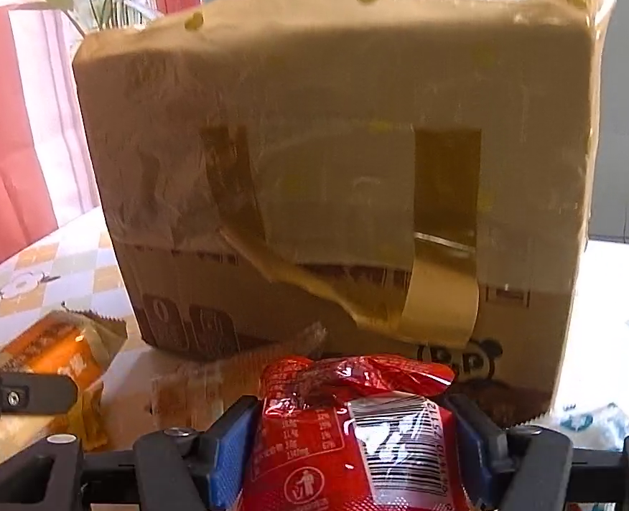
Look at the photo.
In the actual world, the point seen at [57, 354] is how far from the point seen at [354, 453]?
~17.2 centimeters

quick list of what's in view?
cardboard box, several wrapped packets, gripper, patterned tablecloth, curtain, some plant leaves

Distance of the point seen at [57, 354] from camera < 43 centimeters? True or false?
true

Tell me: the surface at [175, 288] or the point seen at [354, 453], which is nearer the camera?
the point seen at [354, 453]

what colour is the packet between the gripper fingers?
red, with a white barcode label

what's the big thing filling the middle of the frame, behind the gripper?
It's a cardboard box with a loose strap handle on the front.

